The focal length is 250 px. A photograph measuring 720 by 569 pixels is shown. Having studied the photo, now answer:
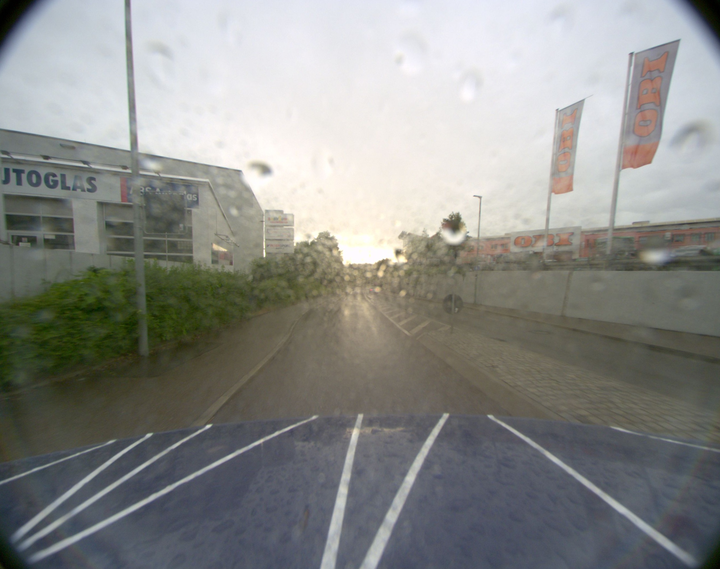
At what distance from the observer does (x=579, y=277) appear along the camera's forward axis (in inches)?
448

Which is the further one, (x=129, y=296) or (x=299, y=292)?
(x=299, y=292)

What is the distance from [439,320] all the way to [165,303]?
10.6m

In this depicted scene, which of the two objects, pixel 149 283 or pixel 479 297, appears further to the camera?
pixel 479 297

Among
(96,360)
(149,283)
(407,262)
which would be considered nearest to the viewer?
(96,360)

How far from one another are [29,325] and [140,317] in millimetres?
1560

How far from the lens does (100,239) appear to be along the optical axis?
10.2 metres

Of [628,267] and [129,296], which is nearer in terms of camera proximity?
[129,296]

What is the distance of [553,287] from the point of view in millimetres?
12659

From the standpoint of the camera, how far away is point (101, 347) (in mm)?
4474

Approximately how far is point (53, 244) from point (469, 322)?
1723cm

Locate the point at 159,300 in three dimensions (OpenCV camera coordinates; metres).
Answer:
(-4.74, 0.30, 5.94)

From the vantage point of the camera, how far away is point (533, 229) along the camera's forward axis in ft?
148

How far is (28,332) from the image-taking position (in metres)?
3.45

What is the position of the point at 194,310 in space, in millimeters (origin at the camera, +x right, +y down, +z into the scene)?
(-4636, 638, 7005)

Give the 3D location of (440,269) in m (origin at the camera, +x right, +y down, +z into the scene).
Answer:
(8.59, -1.93, 27.36)

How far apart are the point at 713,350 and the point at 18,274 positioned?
1575 centimetres

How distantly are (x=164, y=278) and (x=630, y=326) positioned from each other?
15.0 metres

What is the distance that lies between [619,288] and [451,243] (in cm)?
1675

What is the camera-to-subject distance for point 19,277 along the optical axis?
154 inches

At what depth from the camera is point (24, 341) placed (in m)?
3.38

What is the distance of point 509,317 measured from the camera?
500 inches

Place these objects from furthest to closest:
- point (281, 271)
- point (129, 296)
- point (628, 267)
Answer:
1. point (281, 271)
2. point (628, 267)
3. point (129, 296)
